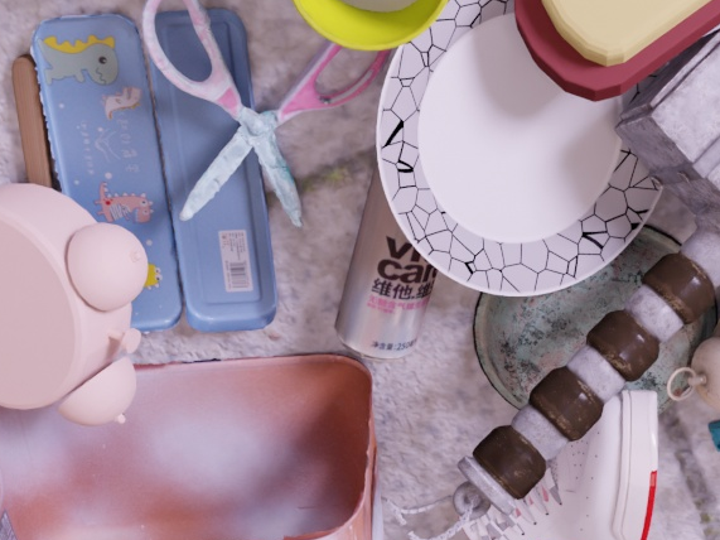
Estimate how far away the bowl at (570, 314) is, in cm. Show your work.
Opposite edges: (472, 317), (715, 316)
Actual size ≈ 15.4 cm
Size in the image = √((715 - 472)² + (317 - 316)²) = 243 px
Focal length ≈ 1160 px
Depth = focal length · actual size / size in the image = 1160 · 15.4 / 243 = 73.5 cm
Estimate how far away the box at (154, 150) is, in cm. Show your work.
Opposite edges: (120, 15), (161, 330)
Actual size ≈ 19.4 cm
Size in the image = √((161 - 120)² + (330 - 15)²) = 318 px
Depth = focal length · actual size / size in the image = 1160 · 19.4 / 318 = 70.8 cm
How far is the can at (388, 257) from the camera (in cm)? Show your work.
Opposite edges: (379, 178), (339, 338)
Actual size ≈ 10.0 cm
Size in the image = √((379 - 339)² + (338 - 178)²) = 165 px
Depth = focal length · actual size / size in the image = 1160 · 10.0 / 165 = 70.3 cm
